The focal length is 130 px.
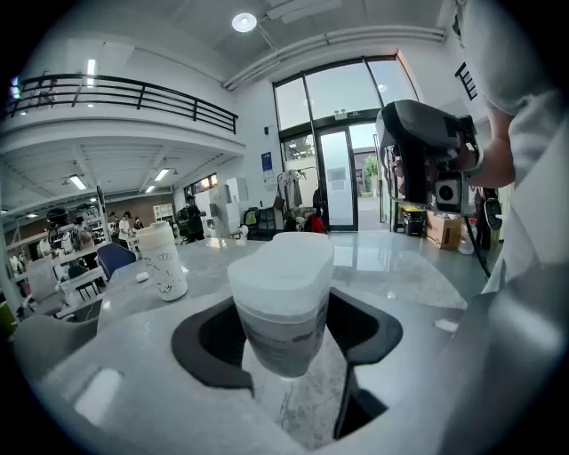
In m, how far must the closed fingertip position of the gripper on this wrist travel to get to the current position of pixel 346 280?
0.23

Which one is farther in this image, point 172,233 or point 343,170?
point 343,170

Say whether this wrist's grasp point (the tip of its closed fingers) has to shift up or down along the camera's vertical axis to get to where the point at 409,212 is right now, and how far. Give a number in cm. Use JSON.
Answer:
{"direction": "up", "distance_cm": 26.2}

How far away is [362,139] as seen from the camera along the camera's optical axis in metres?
2.55

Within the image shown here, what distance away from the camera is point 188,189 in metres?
5.39

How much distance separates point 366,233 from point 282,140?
121.70 inches

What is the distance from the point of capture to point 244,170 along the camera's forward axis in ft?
12.04

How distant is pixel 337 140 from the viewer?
268.6cm

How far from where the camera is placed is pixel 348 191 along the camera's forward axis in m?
2.87

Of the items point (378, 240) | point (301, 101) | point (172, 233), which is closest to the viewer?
point (172, 233)

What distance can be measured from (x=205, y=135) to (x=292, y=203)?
2572mm

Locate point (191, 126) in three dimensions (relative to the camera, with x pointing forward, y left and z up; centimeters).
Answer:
(204.0, 194.3, 198.3)

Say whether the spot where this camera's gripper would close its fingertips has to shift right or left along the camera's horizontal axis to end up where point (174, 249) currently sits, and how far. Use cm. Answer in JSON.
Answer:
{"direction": "left", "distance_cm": 27.5}

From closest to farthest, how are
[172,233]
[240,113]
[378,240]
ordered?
[172,233], [378,240], [240,113]

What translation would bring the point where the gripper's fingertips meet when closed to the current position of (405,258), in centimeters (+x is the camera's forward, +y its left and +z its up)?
(20.6, -34.6, -5.0)

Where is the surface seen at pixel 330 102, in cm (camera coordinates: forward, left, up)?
(247.7, -103.9, 289.6)

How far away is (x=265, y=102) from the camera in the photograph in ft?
9.74

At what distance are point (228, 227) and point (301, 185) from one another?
2.38 metres

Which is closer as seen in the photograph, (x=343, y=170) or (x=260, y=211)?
(x=343, y=170)

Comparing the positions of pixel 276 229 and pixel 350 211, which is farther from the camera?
pixel 276 229

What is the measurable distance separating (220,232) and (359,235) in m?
3.88

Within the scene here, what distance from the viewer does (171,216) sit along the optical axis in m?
5.44

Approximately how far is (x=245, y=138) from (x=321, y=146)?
7.127 feet

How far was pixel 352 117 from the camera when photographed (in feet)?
7.70

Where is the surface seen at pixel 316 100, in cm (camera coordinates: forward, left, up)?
(258.9, -74.5, 303.9)

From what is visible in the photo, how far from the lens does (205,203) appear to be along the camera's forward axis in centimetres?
476.0

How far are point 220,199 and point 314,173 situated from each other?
107.16 inches
